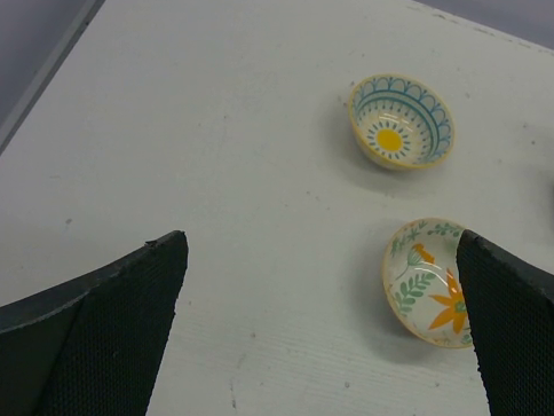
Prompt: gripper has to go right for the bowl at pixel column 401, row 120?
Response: yes

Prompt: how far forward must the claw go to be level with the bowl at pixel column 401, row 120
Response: 13.2 in

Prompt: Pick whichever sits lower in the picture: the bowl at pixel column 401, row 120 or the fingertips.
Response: the fingertips

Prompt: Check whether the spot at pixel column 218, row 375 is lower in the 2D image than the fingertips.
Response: yes

